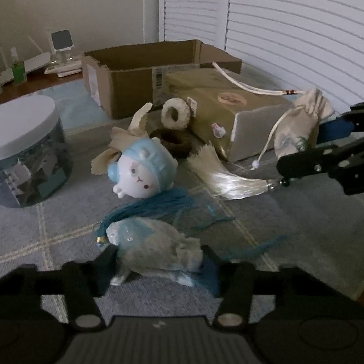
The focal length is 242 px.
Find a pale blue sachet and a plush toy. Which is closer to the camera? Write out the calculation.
Pale blue sachet: at (152, 247), depth ≈ 13.9 cm
Plush toy: at (142, 174), depth ≈ 18.0 cm
Depths: 13.9 < 18.0
Closer: pale blue sachet
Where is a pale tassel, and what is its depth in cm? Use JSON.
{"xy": [230, 179], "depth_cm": 20.6}
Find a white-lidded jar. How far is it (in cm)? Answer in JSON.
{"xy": [19, 153], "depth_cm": 16.7}
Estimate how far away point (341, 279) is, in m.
0.141
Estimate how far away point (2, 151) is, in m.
0.156
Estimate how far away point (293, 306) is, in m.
0.060
